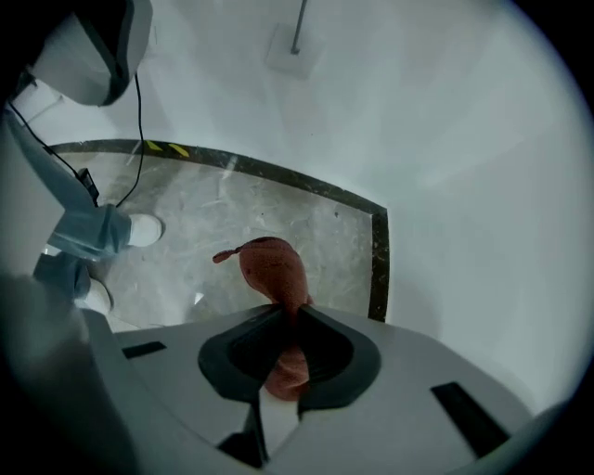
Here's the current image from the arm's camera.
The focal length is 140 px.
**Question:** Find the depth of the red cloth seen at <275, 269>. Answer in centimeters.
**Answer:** 11

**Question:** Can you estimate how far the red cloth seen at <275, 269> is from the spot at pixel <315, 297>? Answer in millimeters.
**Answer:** 426

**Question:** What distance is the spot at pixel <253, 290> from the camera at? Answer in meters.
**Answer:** 0.41

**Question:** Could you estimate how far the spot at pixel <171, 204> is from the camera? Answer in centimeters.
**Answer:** 36

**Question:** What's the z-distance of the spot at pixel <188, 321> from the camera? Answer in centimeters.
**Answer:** 32

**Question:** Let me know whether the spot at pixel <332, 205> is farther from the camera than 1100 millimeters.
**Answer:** no

